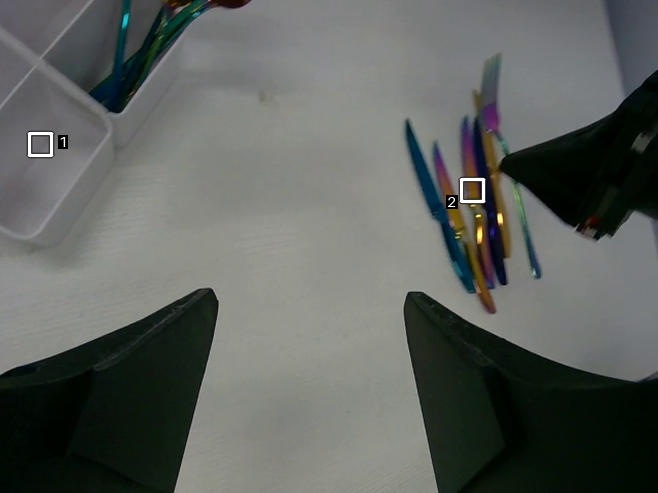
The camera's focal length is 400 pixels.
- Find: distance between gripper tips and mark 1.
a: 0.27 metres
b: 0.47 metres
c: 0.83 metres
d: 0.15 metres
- a
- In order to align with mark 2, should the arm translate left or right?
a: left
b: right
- b
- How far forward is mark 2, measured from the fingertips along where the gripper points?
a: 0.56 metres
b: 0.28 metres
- b
